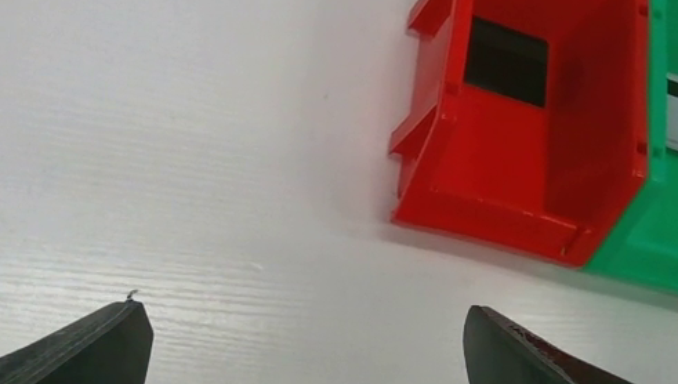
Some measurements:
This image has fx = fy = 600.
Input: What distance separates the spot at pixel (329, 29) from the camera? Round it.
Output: about 15 in
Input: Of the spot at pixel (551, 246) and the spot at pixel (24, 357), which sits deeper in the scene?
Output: the spot at pixel (551, 246)
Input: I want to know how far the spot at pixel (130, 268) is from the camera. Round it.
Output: about 12 in
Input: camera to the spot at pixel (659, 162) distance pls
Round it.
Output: about 13 in
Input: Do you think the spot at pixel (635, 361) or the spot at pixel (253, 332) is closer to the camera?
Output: the spot at pixel (253, 332)
